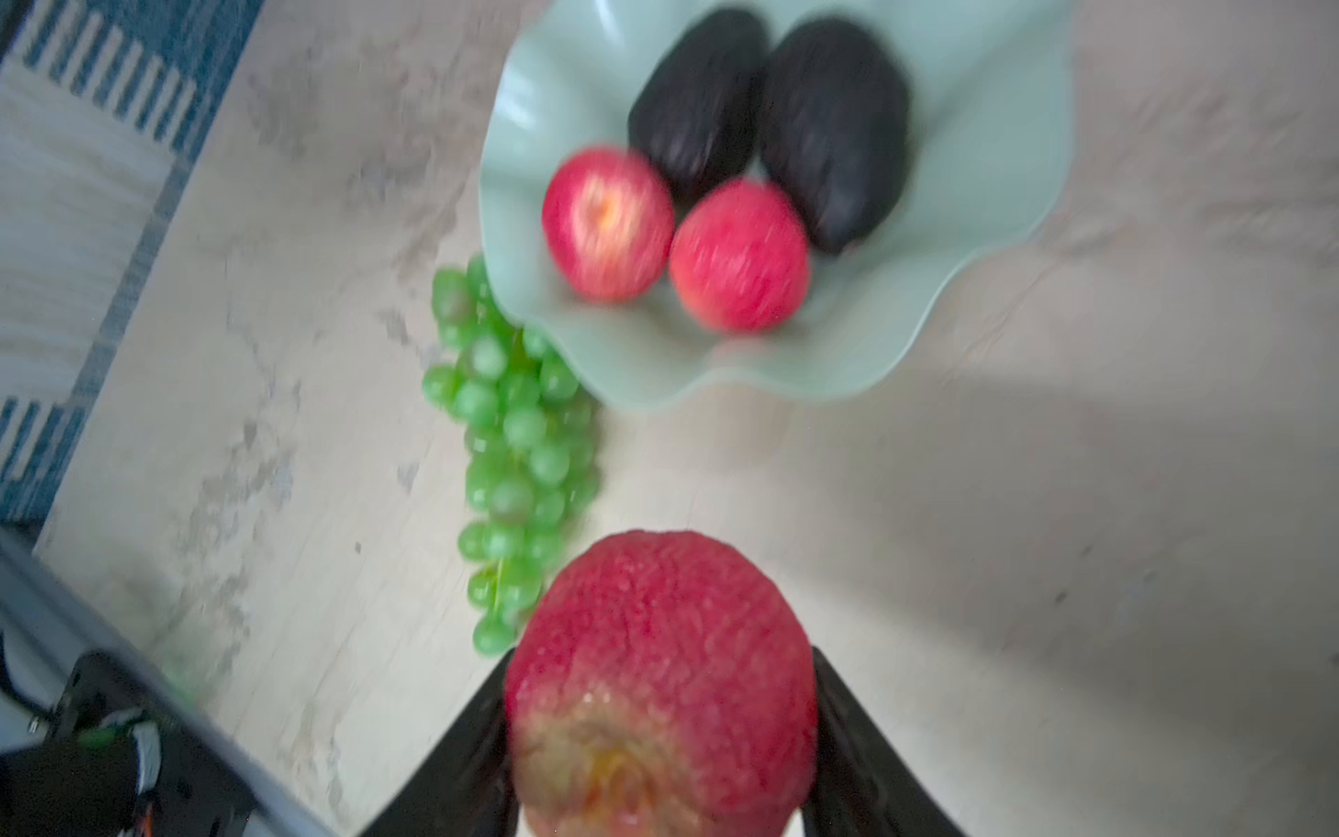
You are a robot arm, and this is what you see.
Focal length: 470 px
Listing the dark avocado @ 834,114 and the red apple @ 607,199 by position from left to right, someone accidentally reversed the order. Which ended up first, the red apple or the dark avocado?
Answer: the dark avocado
Suppose this picture is shown in a mirrored, selfie-style preview. Does the red apple appear on the left or right side of the dark avocado?
Answer: right
Imagine arms parked at each side of the frame. Which arm, left or right, would need to stretch less to reach the mint-green fruit bowl @ 983,54?
Answer: right
To grab the mint-green fruit bowl @ 983,54, should the gripper move toward the right or left side of the image?
Answer: right
